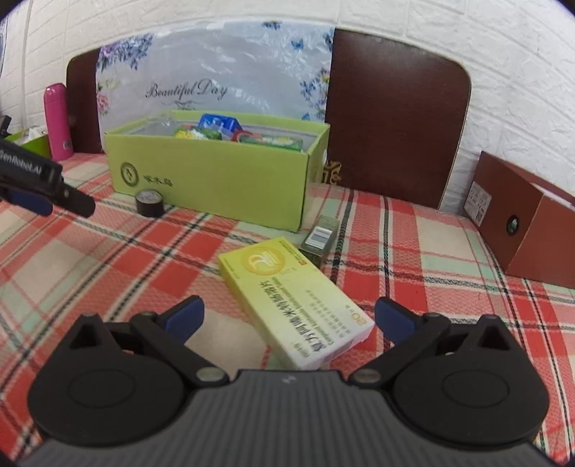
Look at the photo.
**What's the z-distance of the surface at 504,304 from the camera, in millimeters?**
206 mm.

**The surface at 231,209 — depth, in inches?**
It's about 11.2 in away.

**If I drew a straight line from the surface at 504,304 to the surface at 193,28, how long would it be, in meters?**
Estimated: 0.574 m.

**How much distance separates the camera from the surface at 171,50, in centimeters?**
Roughly 34.4 cm.

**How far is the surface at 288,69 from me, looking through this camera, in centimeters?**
Close to 33.5 cm.

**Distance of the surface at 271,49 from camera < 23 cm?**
no

